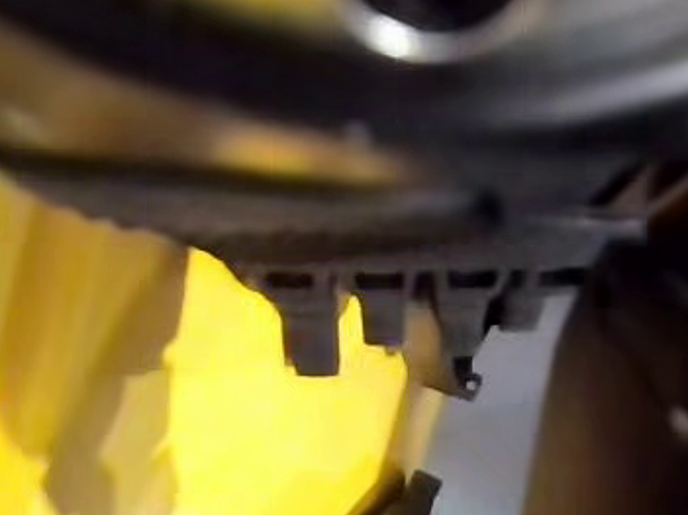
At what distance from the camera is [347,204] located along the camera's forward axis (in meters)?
0.065

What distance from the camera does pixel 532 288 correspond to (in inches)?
3.47

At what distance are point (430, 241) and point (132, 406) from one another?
77mm

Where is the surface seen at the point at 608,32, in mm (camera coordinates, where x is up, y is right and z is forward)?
(18, 22, 50)

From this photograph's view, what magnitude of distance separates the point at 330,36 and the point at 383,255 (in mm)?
30

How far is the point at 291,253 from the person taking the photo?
80 millimetres

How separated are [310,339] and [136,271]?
0.032 meters

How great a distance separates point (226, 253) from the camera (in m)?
0.081

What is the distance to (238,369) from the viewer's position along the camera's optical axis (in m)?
0.149

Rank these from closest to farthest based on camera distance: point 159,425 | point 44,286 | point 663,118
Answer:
1. point 663,118
2. point 44,286
3. point 159,425

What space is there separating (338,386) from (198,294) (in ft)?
0.323

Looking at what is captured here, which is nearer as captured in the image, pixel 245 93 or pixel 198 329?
pixel 245 93

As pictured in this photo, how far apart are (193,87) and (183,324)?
80 millimetres

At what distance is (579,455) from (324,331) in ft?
0.193

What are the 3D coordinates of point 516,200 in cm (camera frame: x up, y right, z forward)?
(0.6, 1.8, 6.3)

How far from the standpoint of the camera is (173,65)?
0.056 m

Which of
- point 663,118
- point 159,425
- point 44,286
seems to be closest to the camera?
point 663,118

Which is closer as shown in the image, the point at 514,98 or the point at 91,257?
the point at 514,98

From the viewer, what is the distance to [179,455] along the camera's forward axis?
13.9cm

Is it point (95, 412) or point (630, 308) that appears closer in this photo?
point (630, 308)

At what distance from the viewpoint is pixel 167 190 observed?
6.7 cm

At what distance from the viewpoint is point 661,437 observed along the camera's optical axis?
4.7 cm

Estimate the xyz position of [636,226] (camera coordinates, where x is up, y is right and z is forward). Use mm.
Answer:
(3, 31, 61)
